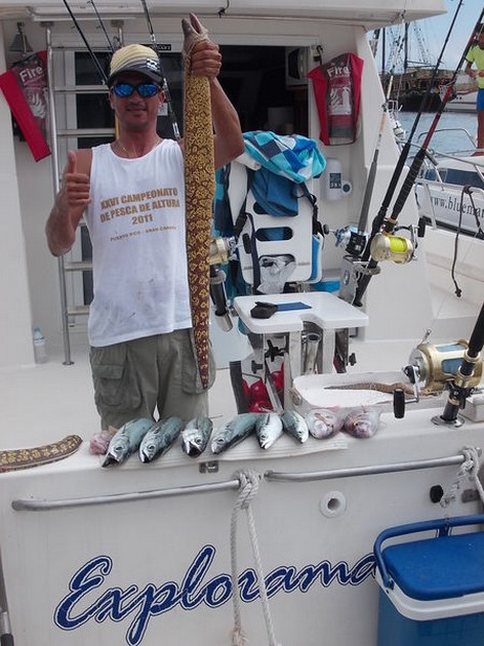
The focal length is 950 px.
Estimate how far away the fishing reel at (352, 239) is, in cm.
400.0
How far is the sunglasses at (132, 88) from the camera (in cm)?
287.0
